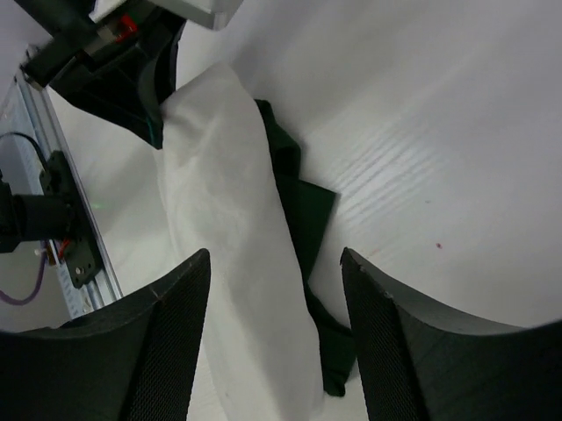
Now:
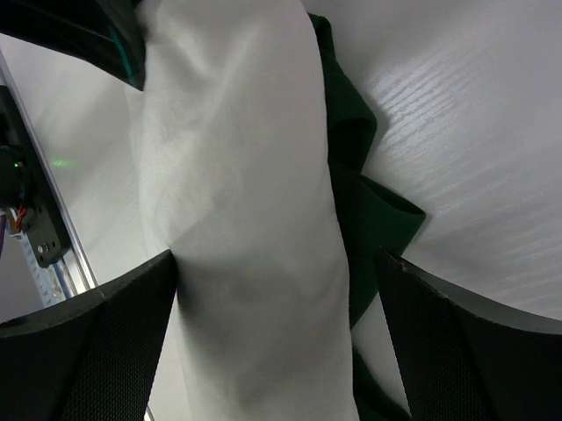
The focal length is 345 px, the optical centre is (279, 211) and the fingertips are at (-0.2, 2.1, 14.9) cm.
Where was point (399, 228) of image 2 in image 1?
[322, 201]
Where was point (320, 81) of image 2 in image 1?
[263, 129]
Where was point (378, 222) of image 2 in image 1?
[307, 201]
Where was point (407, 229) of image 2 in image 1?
[326, 201]
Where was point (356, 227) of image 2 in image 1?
[295, 207]
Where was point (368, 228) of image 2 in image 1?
[302, 206]
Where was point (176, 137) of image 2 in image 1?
[186, 161]
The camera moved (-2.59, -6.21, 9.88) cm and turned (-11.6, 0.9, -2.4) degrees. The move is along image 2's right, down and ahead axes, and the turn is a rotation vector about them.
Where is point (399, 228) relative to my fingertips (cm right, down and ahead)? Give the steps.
Same point in image 1: (322, 201)
Lens distortion: small
Without the rotation = (322, 201) rotated by (11.6, -0.9, 2.4) degrees = (319, 132)
Parallax in y = 132 − 228 = -96 px
Pixels from centre = 132 − 211 = -79 px
Depth = (focal length × move down − pixels from centre × move ahead) / parallax = (345 × (-6.21) − (-79) × 9.88) / (-96) = (-2142.45 − (-780.52)) / (-96) = -1361.93 / (-96) = 14.2 cm
Right of the camera = (x − centre x) × depth / focal length = (399 − 279) × 14.2 / 345 = 4.9 cm
Down from the camera = (y − centre y) × depth / focal length = (228 − 211) × 14.2 / 345 = 0.7 cm
Offset = (right, down, depth) − fingertips = (4.9, 0.7, 14.2) − (-0.2, 2.1, 14.9) = (5.1, -1.4, -0.7) cm
Is that point where the fingertips would close? no
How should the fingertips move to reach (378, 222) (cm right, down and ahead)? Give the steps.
Same point in image 1: (307, 201)
Lens distortion: small
Without the rotation = (307, 201) rotated by (11.6, -0.9, 2.4) degrees = (304, 131)
Parallax in y = 131 − 222 = -91 px
Pixels from centre = 131 − 211 = -80 px
Depth = (focal length × move down − pixels from centre × move ahead) / parallax = (345 × (-6.21) − (-80) × 9.88) / (-91) = (-2142.45 − (-790.4)) / (-91) = -1352.05 / (-91) = 14.9 cm
Right of the camera = (x − centre x) × depth / focal length = (378 − 279) × 14.9 / 345 = 4.3 cm
Down from the camera = (y − centre y) × depth / focal length = (222 − 211) × 14.9 / 345 = 0.5 cm
Offset = (right, down, depth) − fingertips = (4.3, 0.5, 14.9) − (-0.2, 2.1, 14.9) = (4.5, -1.6, 0.0) cm
Is that point where the fingertips would close? maybe
